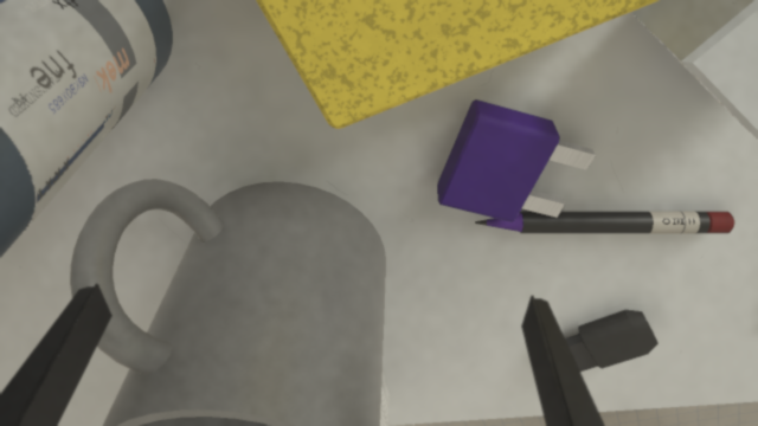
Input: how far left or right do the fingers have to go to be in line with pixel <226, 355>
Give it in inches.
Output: left: 1.1 inches
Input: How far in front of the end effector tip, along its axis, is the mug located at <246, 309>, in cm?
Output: roughly 3.1 centimetres
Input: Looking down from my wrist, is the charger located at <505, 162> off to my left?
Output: no
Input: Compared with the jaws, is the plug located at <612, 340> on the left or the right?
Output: right
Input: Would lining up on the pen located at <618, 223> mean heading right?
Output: yes
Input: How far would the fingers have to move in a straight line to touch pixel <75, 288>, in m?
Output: roughly 0.070 metres
